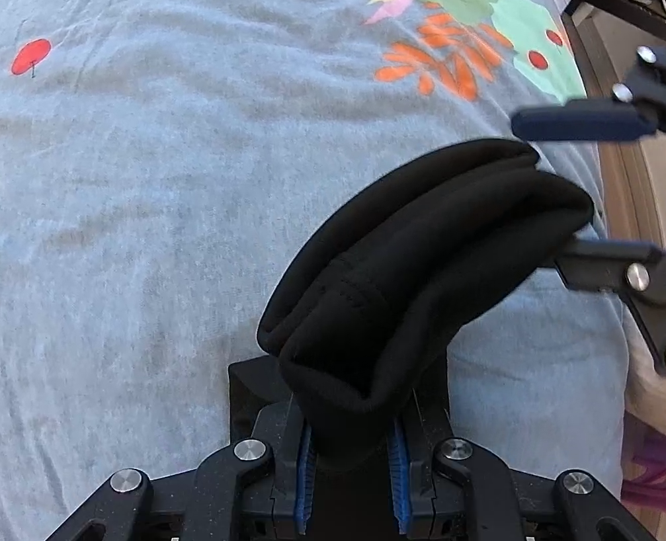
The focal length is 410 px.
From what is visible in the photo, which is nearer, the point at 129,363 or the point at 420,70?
the point at 129,363

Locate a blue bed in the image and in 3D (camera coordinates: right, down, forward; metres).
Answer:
(147, 140), at (-0.130, -0.090, 0.253)

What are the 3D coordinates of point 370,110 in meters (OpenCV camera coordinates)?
(0.026, -0.114, 0.274)

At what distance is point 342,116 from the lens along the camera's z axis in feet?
0.889

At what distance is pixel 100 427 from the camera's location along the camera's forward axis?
0.217 m

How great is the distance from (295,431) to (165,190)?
0.209 m

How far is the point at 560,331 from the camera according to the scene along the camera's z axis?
10.41 inches

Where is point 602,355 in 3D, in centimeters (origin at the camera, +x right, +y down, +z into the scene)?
(21.5, 6.9, 27.1)

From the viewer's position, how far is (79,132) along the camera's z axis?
9.93 inches

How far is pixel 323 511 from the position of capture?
216 millimetres

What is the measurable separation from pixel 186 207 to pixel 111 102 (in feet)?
0.382

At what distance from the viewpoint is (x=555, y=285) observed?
267 millimetres

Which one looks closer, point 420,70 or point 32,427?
point 32,427

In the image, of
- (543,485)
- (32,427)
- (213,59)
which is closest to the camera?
(543,485)

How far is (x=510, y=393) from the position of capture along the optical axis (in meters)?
0.254

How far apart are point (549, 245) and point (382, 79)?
0.223 m

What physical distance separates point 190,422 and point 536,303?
0.245 meters

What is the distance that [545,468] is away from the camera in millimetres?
245
